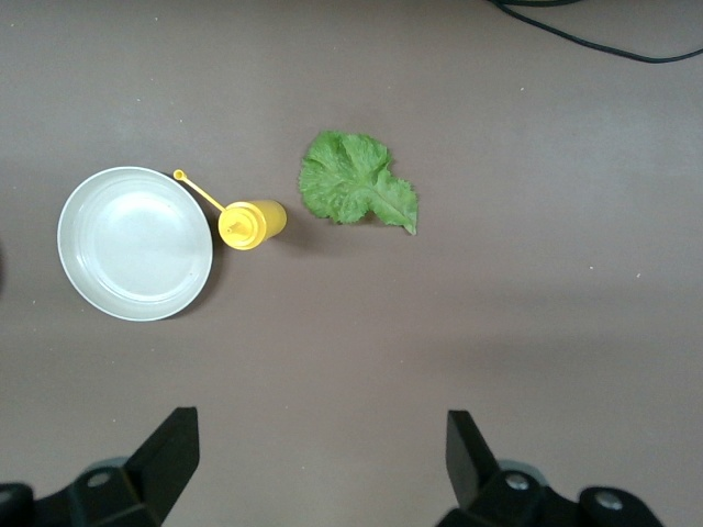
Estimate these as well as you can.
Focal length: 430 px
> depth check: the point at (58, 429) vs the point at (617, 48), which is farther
point at (58, 429)
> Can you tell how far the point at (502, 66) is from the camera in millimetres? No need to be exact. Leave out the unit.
525
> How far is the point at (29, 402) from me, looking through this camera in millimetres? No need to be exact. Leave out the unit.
601
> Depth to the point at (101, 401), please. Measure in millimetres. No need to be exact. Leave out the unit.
600
